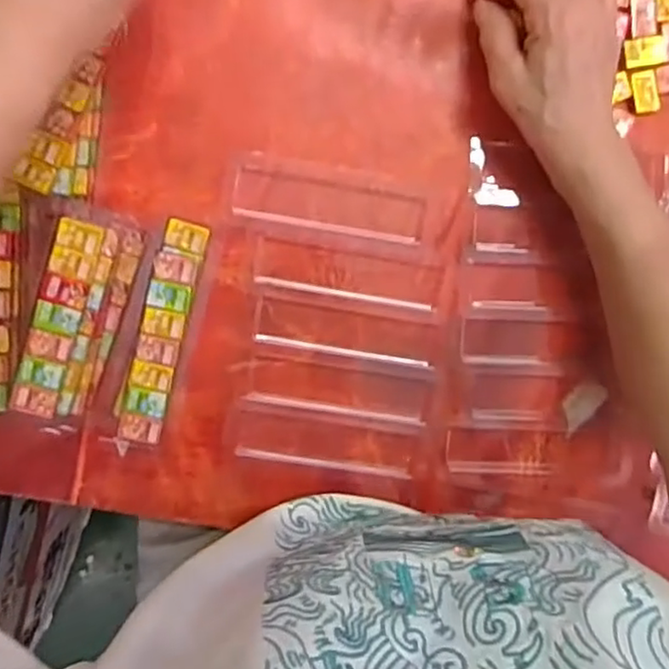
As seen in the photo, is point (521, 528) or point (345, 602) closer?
point (345, 602)

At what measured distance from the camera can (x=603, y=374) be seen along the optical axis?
0.461 metres

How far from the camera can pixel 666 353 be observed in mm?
376

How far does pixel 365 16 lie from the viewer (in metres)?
0.414

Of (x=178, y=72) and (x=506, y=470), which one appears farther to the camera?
(x=506, y=470)

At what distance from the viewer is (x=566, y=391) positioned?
18.23 inches

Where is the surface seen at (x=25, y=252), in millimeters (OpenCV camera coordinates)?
(-193, -51, 412)

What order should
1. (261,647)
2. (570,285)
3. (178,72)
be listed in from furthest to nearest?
(570,285) → (178,72) → (261,647)

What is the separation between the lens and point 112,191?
422 mm

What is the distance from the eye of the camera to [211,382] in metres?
0.439

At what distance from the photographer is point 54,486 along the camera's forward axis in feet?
1.457

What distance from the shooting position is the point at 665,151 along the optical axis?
440mm

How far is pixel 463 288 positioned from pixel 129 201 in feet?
0.740

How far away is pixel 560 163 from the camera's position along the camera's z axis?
388 mm

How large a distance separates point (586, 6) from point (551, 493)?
0.317 metres

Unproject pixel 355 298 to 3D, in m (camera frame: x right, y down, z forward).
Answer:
(0.014, -0.024, 0.444)

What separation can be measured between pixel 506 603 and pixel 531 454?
18.4 cm

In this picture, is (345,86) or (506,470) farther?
(506,470)

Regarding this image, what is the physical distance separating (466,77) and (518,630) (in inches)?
12.99

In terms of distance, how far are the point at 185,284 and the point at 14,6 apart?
0.176 meters

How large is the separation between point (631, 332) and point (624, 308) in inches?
0.58

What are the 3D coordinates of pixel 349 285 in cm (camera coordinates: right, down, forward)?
(1.0, -3.3, 44.2)

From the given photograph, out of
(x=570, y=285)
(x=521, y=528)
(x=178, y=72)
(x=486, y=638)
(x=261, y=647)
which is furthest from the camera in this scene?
(x=570, y=285)
